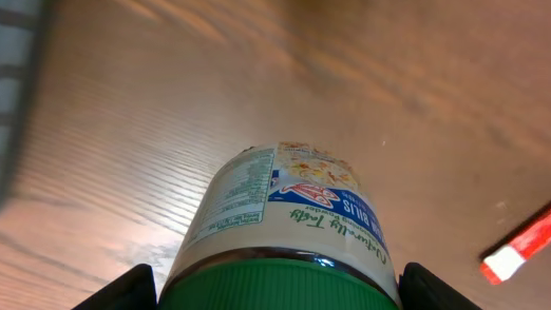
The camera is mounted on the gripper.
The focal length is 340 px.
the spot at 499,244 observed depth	339 millimetres.
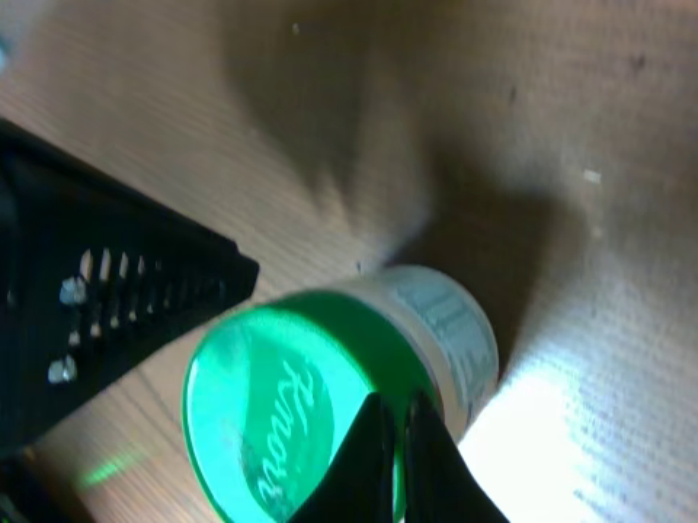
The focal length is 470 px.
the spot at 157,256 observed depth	131 millimetres.
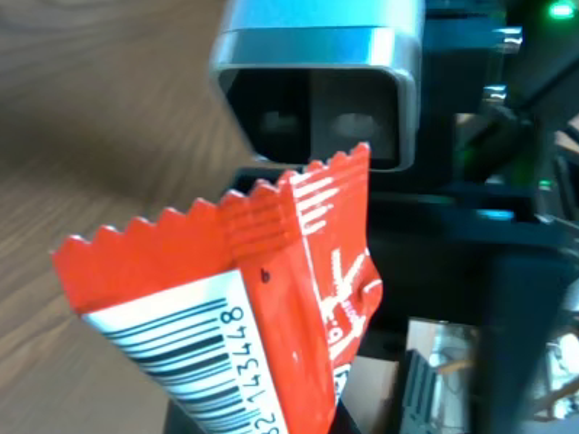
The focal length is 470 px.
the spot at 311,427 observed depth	66 millimetres.
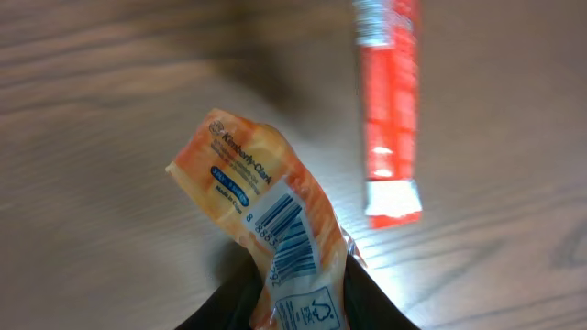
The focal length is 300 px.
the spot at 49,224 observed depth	200 millimetres.
